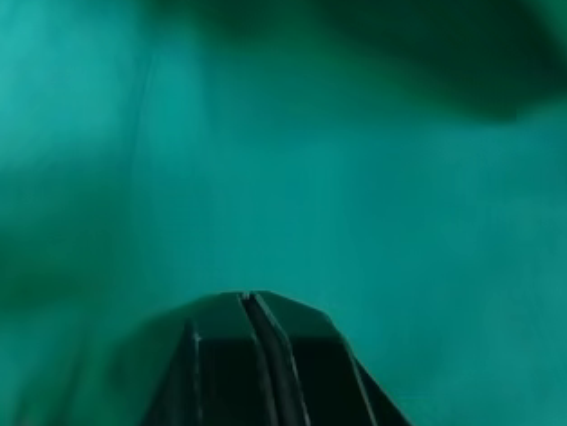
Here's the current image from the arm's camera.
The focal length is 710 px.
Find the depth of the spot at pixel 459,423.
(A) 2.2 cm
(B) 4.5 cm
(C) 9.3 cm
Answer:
(C)
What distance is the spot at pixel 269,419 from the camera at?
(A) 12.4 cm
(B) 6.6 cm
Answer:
(B)
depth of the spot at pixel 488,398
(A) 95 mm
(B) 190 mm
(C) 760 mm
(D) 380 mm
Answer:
(A)
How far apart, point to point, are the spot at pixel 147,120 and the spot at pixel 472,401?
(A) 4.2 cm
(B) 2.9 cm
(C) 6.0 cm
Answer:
(C)
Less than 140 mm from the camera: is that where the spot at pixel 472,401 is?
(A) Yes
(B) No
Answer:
(A)
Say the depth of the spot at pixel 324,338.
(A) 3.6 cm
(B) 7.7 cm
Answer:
(B)
